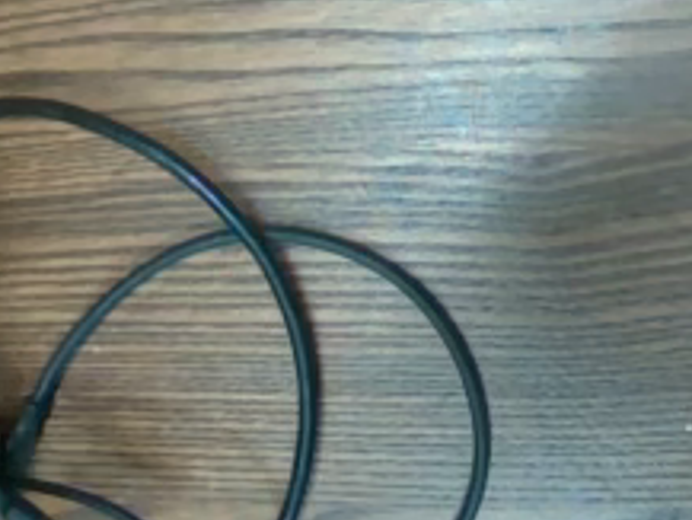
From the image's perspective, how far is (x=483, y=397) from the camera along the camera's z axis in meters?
0.265

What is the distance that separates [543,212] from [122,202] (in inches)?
4.40

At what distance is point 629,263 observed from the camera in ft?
0.821

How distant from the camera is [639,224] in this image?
0.248m

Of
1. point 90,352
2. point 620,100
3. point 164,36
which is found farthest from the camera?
point 90,352

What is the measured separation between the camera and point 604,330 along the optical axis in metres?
0.255

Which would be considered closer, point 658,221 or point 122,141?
point 658,221

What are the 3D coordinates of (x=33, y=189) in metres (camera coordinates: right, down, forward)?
(-0.087, -0.020, 0.285)

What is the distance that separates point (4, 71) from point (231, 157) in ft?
0.228

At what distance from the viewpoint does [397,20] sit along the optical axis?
252mm

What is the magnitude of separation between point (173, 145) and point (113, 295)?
1.80 inches

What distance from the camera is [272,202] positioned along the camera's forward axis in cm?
26.9

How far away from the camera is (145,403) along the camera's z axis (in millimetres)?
290

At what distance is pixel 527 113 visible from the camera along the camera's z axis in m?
0.249

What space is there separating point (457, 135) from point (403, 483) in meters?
0.093

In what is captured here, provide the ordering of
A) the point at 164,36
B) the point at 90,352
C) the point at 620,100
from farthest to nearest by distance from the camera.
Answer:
the point at 90,352 → the point at 164,36 → the point at 620,100

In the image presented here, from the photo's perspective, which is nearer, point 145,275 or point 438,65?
point 438,65

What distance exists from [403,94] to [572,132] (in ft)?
0.137

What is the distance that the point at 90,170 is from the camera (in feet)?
0.918

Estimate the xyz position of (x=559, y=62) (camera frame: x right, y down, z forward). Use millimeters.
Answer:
(50, -47, 245)

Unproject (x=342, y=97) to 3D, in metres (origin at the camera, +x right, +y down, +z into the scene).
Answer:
(-0.001, -0.041, 0.259)

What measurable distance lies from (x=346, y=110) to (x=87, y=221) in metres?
0.080

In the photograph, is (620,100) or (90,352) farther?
(90,352)
